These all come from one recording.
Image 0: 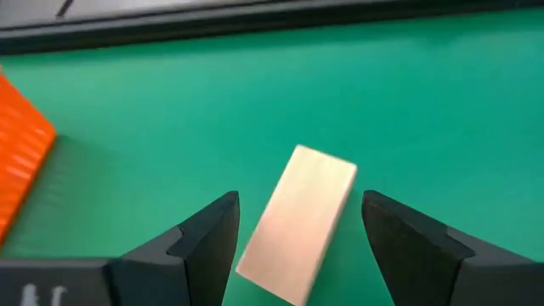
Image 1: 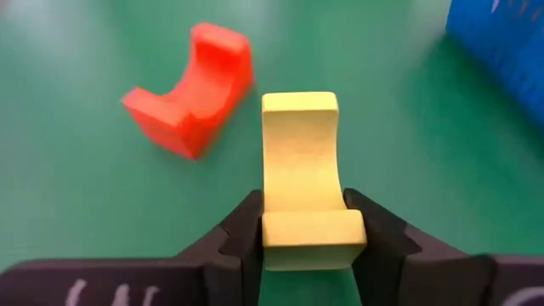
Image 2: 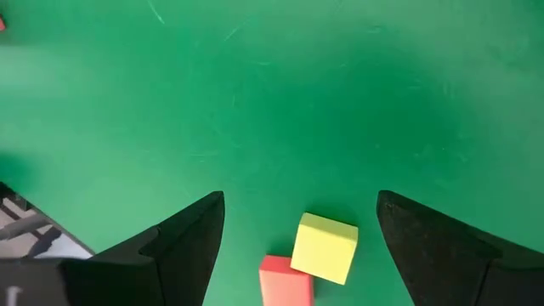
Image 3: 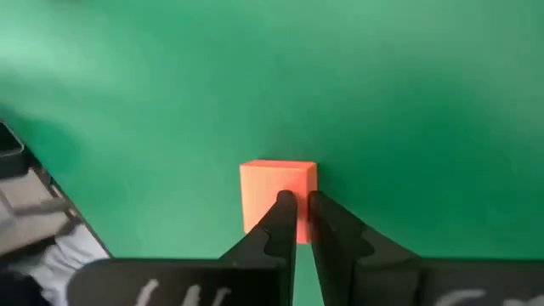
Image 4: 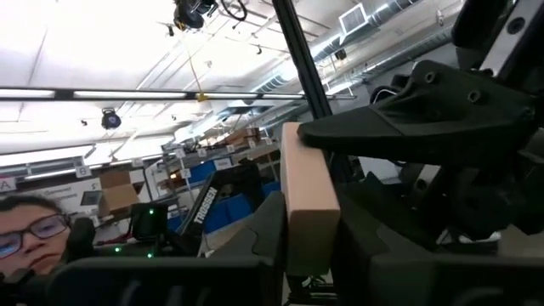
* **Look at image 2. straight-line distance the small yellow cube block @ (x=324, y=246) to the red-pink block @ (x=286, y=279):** 35 mm.
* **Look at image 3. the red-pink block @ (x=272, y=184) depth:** 99 mm.
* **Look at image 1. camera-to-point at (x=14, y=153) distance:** 152 mm.
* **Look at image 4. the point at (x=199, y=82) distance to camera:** 4511 mm.
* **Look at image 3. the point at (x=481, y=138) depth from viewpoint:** 84 mm.
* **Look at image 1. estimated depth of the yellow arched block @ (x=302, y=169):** 103 mm.
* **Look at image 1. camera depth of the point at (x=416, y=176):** 132 mm.
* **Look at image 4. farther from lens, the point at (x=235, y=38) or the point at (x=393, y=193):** The point at (x=235, y=38).
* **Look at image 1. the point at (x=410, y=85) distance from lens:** 160 mm.
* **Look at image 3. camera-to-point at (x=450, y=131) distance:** 86 mm.
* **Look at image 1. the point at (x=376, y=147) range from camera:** 141 mm.
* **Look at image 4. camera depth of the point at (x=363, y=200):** 165 mm.
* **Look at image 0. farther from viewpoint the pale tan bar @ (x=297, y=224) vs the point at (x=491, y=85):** The point at (x=491, y=85).
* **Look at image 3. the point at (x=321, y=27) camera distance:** 93 mm.
